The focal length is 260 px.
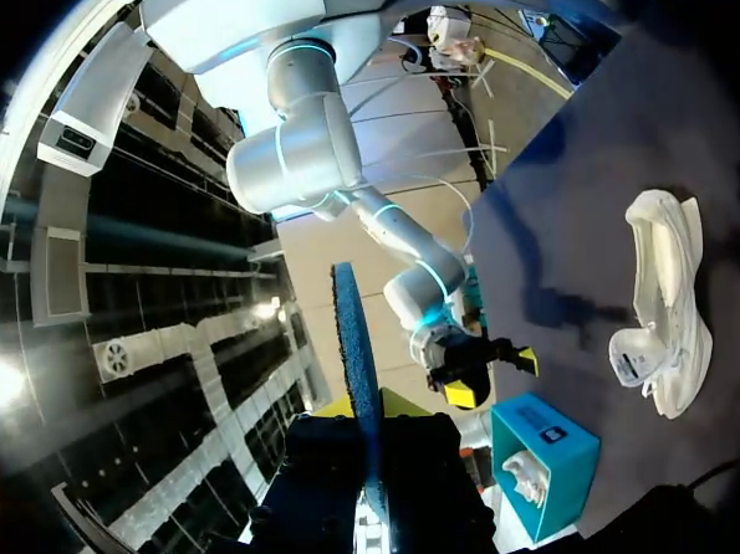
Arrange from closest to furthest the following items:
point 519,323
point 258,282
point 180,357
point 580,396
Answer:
point 580,396 → point 519,323 → point 180,357 → point 258,282

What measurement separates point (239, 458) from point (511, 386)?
589.4 cm

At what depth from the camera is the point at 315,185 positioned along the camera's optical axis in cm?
32.8

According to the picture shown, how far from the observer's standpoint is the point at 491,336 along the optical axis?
936mm

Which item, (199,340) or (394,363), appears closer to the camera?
(394,363)

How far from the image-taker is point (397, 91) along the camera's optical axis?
2112 millimetres

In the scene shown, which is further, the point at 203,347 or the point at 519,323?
the point at 203,347

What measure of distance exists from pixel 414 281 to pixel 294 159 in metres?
0.304

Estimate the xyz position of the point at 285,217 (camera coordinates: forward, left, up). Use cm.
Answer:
(201.5, 68.2, 48.0)

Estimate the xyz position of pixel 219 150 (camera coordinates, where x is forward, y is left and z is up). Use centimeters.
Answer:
(553.0, 395.8, 336.2)

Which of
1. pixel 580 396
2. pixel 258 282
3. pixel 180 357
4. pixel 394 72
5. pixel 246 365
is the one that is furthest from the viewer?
pixel 258 282

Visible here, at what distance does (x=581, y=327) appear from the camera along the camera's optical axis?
1.307ft

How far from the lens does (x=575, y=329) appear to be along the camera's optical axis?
422 millimetres

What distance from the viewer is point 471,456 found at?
287.4 centimetres

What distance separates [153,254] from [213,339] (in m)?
2.219

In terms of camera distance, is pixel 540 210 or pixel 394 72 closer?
pixel 540 210

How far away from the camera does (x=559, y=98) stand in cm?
87.2

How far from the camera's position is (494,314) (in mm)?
879

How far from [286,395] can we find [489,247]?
7389 millimetres

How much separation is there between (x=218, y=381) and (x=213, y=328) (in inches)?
45.53

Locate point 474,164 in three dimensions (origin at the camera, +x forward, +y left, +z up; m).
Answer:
(2.102, -0.940, 1.031)

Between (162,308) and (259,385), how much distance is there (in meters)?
3.219

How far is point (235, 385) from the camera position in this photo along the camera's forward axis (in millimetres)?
5035
